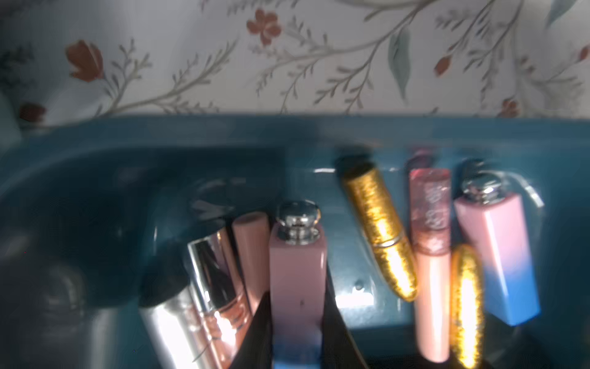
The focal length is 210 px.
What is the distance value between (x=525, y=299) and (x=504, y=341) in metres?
0.050

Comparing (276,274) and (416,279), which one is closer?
(276,274)

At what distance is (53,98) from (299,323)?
0.457 feet

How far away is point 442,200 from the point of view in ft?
0.320

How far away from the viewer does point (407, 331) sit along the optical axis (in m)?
0.130

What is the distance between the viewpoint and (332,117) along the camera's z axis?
0.106 metres

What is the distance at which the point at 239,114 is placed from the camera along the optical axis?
10.2 centimetres

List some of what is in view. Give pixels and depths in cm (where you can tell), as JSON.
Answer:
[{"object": "gold tube", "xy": [379, 233], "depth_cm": 9.7}, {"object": "pink-and-blue lipstick", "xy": [296, 265], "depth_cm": 7.0}, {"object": "teal storage box", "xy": [287, 131]}]

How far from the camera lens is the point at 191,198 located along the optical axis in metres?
0.100

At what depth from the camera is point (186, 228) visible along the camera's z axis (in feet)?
0.333

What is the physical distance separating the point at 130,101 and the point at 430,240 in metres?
0.156

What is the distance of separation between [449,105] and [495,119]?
0.098 feet

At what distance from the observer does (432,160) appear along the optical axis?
4.20 inches

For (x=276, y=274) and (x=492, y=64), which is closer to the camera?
(x=276, y=274)

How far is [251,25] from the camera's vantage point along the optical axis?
96 mm

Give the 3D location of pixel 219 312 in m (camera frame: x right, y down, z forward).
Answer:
(-0.033, 0.052, 0.091)

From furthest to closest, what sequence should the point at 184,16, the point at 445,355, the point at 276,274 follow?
the point at 445,355
the point at 184,16
the point at 276,274

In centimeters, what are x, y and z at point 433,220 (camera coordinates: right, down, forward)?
(6.6, 1.6, 9.9)
